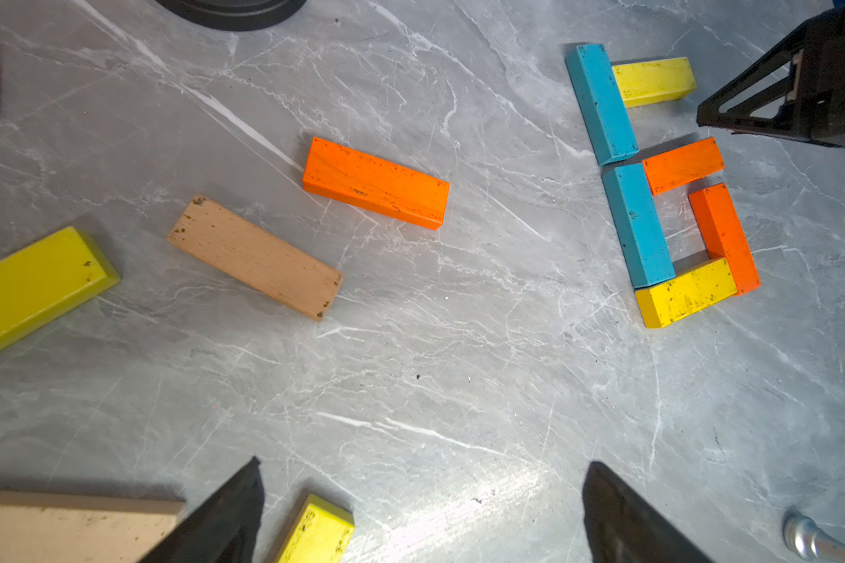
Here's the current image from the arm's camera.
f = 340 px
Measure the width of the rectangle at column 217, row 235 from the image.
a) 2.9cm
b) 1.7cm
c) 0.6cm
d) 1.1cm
a
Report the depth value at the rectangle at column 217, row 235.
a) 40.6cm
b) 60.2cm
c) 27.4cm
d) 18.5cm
d
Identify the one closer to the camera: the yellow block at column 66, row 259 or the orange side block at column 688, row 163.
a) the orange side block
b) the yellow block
b
